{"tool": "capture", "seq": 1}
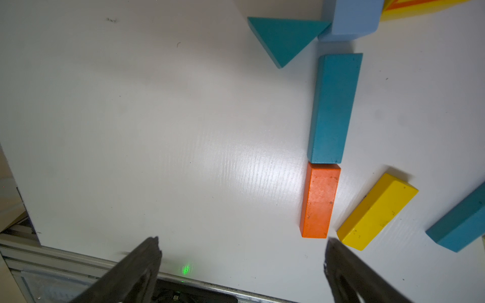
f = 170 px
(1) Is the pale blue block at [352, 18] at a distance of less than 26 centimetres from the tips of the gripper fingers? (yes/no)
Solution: yes
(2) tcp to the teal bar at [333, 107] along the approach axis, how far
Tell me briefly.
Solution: About 8.5 centimetres, forward only.
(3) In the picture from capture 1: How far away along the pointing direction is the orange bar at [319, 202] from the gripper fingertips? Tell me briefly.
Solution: 7.9 centimetres ahead.
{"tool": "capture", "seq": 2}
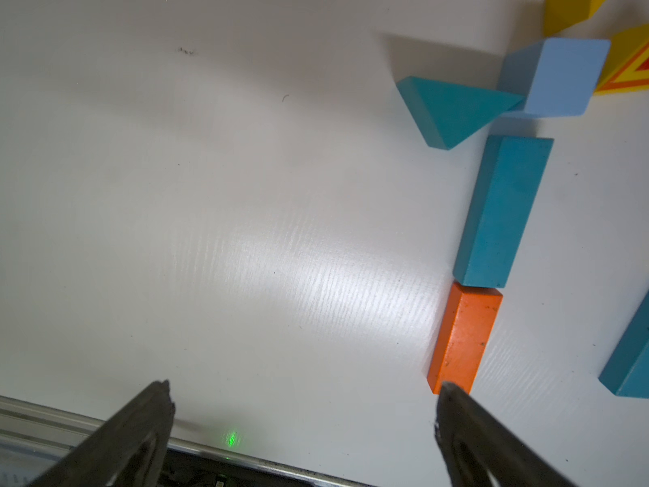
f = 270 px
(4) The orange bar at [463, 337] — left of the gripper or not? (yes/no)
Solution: no
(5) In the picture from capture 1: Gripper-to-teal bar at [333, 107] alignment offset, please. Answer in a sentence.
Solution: Adjust 8.0 centimetres right and 5.3 centimetres up.
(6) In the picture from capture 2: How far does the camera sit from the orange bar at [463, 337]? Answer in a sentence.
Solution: The depth is 19.9 centimetres.
